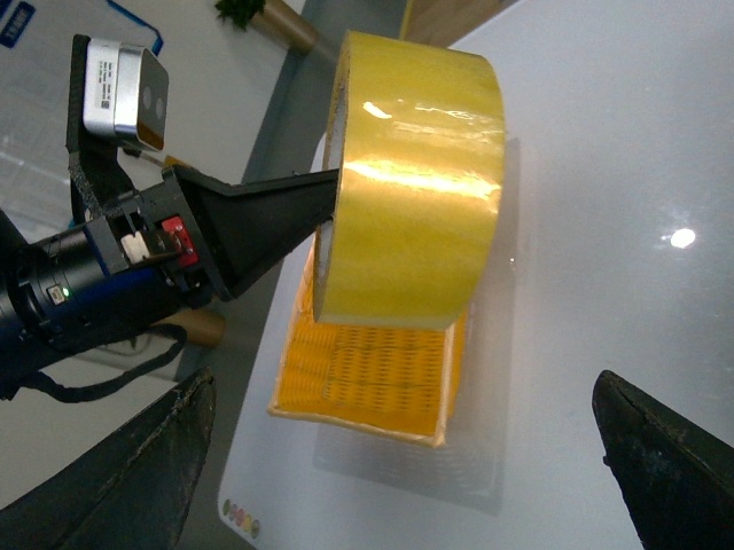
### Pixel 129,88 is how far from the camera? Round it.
17 cm

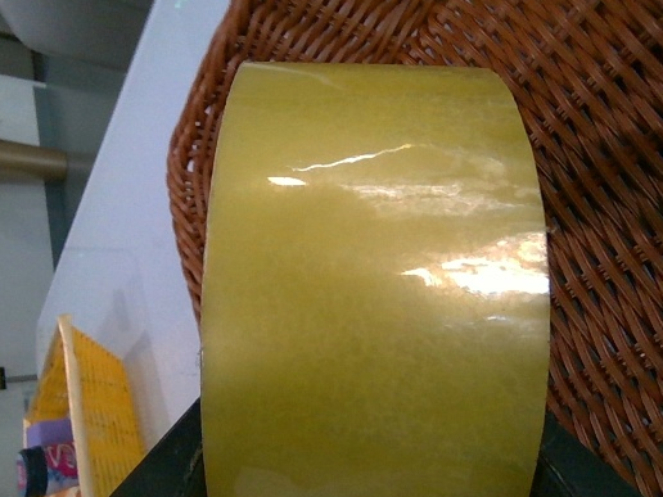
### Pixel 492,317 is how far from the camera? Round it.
7 cm

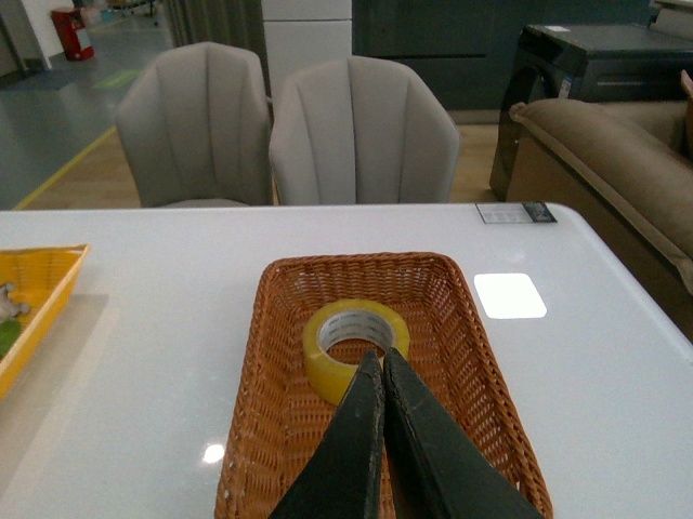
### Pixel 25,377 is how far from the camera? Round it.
50 cm

